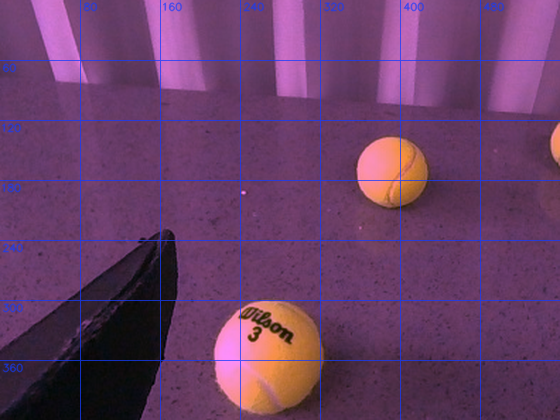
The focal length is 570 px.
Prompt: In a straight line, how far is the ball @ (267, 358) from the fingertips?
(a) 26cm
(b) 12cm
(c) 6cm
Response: (a) 26cm

